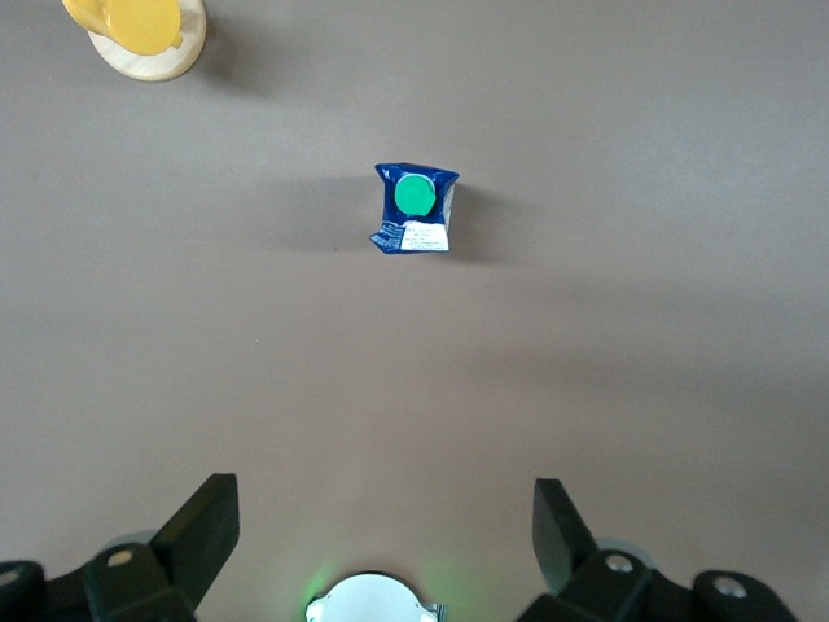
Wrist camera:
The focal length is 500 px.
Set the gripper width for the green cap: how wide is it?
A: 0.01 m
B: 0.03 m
B
